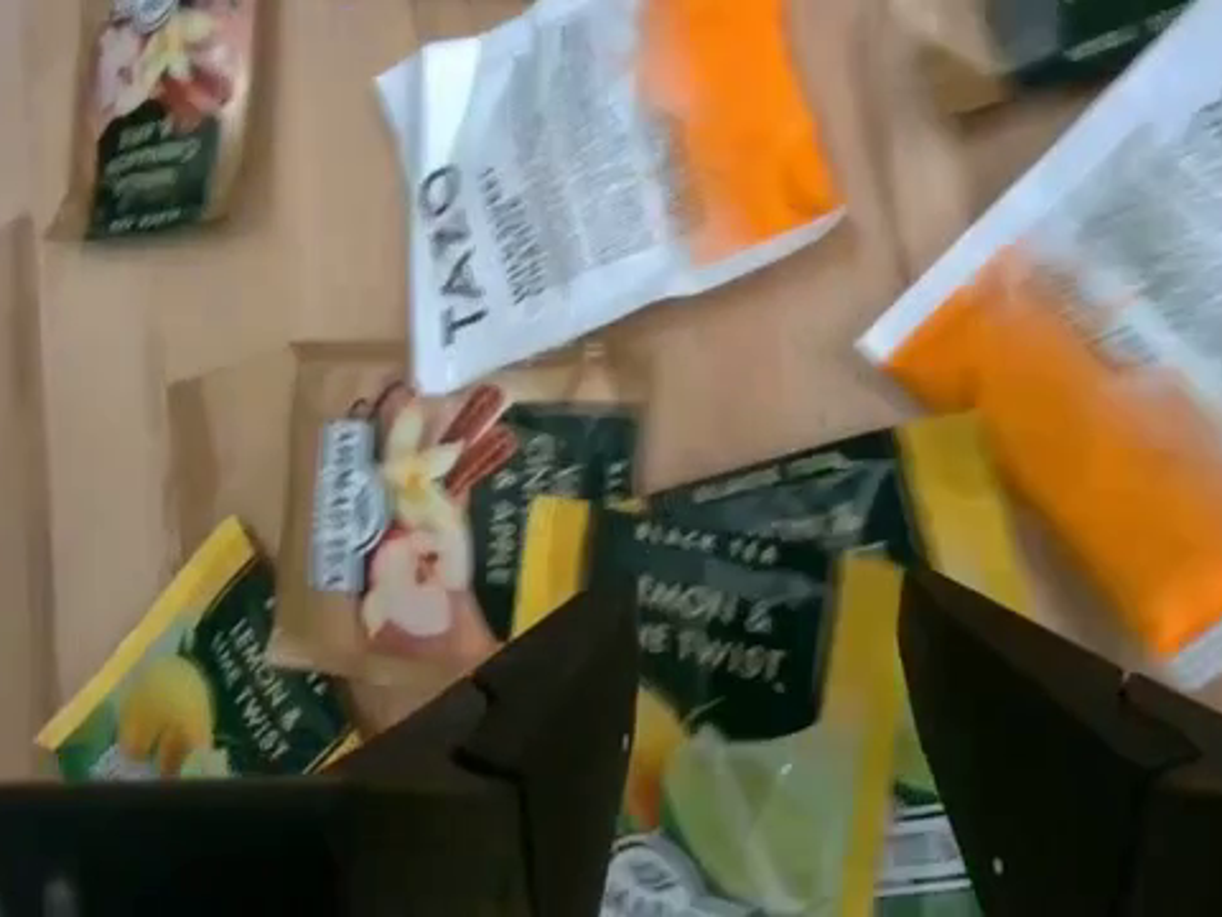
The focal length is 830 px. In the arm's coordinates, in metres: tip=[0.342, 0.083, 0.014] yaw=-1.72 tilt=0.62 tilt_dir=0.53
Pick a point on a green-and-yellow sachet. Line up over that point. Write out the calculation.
Green-and-yellow sachet: at (752, 689)
Going straight down, the gripper lands at: (819, 596)
Error right in the image ~ -0.011 m
Error up in the image ~ -0.015 m
Image right, in the arm's axes = (cos(yaw), sin(yaw)) = (cos(-1.72), sin(-1.72)) = (-0.149, -0.989)
Image up, in the arm's axes = (-sin(yaw), cos(yaw)) = (0.989, -0.149)
Move = error right * image right + error up * image up = -0.011 * (-0.149, -0.989) + (-0.015) * (0.989, -0.149) = (-0.013, 0.013) m
Goal = tip + move = (0.342, 0.083) + (-0.013, 0.013) = (0.329, 0.096) m
Distance to move = sqrt((-0.013)**2 + 0.013**2) = 0.018 m
Lined up before the move (within 0.02 m)? 0.018 < 0.02, so yes
